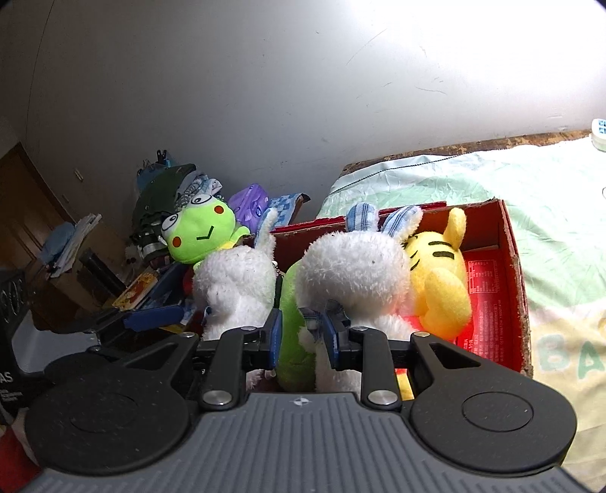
depth reading for the yellow striped plush at 436,281: 17 centimetres.
depth reading for the spot at 413,314: 18 centimetres.
depth reading for the spot at 346,297: 16 centimetres.
depth reading for the spot at 453,336: 16 centimetres.
depth reading for the spot at 103,123: 89 centimetres.
